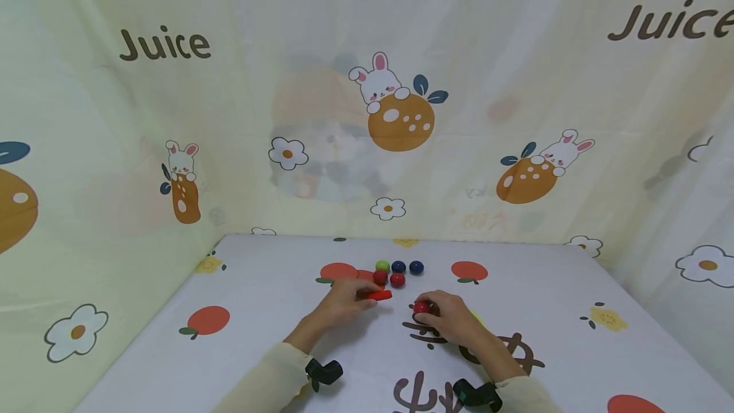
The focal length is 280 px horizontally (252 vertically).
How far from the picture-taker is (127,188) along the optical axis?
463 mm

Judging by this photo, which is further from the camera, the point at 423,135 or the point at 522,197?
the point at 522,197

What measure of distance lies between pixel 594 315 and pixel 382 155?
565 mm

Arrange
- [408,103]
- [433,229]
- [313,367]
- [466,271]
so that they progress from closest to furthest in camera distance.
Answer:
[313,367] < [408,103] < [466,271] < [433,229]

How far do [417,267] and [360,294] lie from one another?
0.18 m

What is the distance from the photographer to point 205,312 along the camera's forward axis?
59.1 cm

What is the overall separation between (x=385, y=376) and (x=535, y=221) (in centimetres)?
56.4

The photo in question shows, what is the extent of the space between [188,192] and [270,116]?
0.29 metres

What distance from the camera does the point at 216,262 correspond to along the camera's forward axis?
0.73 metres

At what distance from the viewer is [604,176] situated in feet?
2.11

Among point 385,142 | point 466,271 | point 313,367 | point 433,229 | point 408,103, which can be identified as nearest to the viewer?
point 313,367

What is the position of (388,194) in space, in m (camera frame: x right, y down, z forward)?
(0.084, -0.033, 0.702)

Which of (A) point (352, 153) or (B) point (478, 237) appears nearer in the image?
(A) point (352, 153)

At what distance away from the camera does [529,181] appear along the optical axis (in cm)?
66.1

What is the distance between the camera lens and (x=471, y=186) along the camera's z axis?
672mm

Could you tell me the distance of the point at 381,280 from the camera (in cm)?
65.2

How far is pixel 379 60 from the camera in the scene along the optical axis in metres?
0.51

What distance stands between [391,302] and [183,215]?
50.5cm

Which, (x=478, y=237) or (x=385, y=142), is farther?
(x=478, y=237)

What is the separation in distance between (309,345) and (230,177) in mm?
486

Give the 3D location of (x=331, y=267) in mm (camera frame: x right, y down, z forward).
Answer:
(-58, 168, 697)

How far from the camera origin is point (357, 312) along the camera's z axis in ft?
1.64

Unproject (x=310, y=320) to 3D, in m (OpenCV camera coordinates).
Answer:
(-0.075, 0.212, 0.473)
